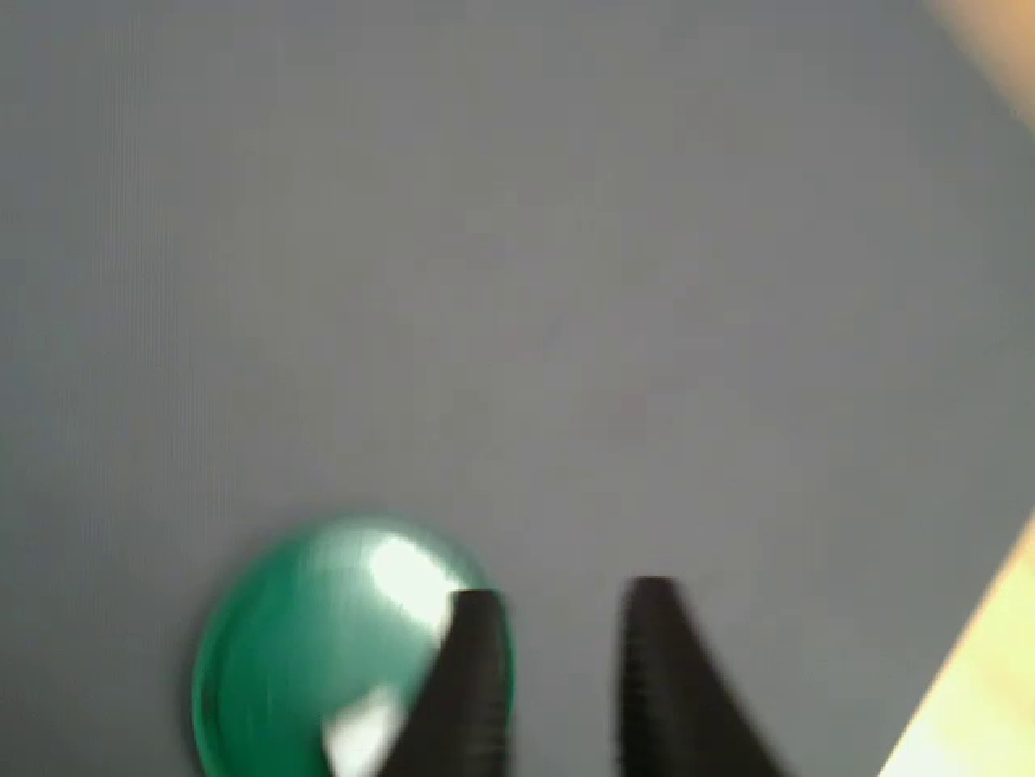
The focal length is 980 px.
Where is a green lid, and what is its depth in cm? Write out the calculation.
Position in the image: (340, 615)
Endpoints: (232, 591), (373, 688)
Size in pixels = √((373 - 232)² + (688 - 591)²) = 171 px
Real size ≈ 4.7 cm
Depth = focal length × real size / size in pixels = 980 × 4.7 / 171 = 26.9 cm
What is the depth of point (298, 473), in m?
0.274
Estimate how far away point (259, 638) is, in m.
0.266
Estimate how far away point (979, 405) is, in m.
0.340
